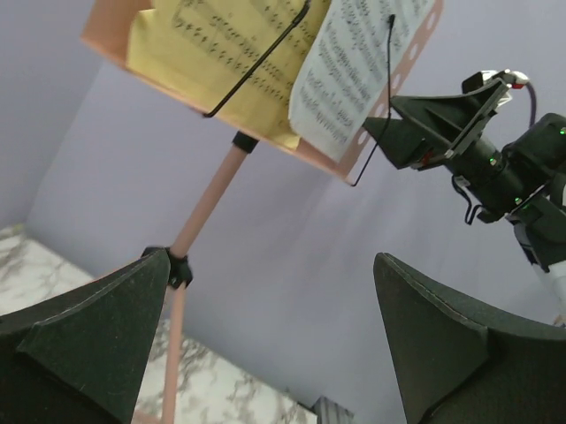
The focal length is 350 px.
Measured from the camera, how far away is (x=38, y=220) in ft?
2.338

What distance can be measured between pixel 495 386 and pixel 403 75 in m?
0.477

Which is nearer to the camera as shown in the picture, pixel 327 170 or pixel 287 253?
pixel 327 170

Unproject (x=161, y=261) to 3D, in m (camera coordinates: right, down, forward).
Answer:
(-0.051, 0.019, 0.142)

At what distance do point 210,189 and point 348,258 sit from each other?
1.271ft

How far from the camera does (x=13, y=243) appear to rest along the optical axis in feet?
2.100

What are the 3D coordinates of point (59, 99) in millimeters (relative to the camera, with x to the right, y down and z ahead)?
(-392, -203, 594)

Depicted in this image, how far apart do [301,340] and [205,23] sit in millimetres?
659

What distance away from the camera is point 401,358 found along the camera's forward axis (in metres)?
0.115

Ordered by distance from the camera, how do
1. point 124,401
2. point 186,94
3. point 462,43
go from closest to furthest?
point 124,401 < point 186,94 < point 462,43

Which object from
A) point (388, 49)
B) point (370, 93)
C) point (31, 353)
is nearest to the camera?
point (31, 353)

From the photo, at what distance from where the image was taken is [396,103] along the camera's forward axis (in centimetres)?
36.5

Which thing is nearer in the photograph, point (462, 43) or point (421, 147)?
point (421, 147)

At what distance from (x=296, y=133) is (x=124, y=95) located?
1.572 ft

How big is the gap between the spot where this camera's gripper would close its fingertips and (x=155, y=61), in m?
0.122

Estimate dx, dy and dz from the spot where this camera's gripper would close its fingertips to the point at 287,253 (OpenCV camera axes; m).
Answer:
(0.010, 0.056, 0.546)

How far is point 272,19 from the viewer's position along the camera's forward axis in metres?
0.240

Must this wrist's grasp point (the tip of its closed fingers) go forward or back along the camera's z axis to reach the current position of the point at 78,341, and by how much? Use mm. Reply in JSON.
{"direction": "back", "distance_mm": 65}

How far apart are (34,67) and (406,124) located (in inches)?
21.26

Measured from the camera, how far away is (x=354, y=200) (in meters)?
0.665

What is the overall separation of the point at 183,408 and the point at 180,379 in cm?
5.7

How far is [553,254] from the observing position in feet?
1.282

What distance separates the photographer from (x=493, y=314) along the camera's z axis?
0.081 metres

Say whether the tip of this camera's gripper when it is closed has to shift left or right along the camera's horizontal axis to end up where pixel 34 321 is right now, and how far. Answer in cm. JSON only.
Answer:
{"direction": "left", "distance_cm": 4.9}

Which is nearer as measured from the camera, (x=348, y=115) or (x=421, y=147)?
(x=348, y=115)

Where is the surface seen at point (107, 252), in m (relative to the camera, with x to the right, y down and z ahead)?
(-0.372, 0.075, 0.717)

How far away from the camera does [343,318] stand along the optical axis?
2.356 ft
